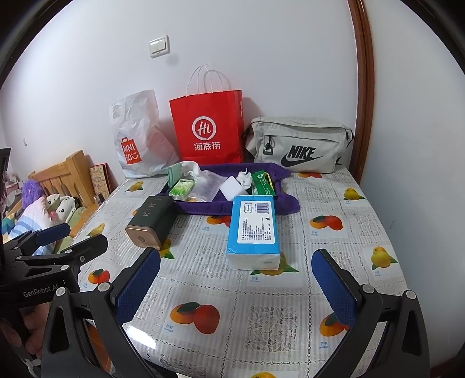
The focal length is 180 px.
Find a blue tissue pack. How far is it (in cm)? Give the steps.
Position in the image: (253, 229)
Endpoints: (228, 233), (277, 233)
Apparent size = 277 − 228 = 49 px
Physical size ≈ 8.8 cm
Depth = focal length × physical size ÷ apparent size = 180 × 8.8 ÷ 49 = 32.3 cm
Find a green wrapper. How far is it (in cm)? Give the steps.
Position in the image: (263, 181)
Endpoints: (251, 184), (272, 183)
Apparent size = √((272 − 251)² + (184 − 183)²) = 21 px
Physical size ≈ 5.6 cm
Depth = focal length × physical size ÷ apparent size = 180 × 5.6 ÷ 21 = 48.0 cm
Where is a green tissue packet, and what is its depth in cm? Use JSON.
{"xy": [182, 189], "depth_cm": 50.1}
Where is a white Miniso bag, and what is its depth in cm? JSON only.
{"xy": [136, 136], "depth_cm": 51.9}
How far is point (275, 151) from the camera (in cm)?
56.4
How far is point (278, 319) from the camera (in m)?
0.231
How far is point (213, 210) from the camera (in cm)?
43.2
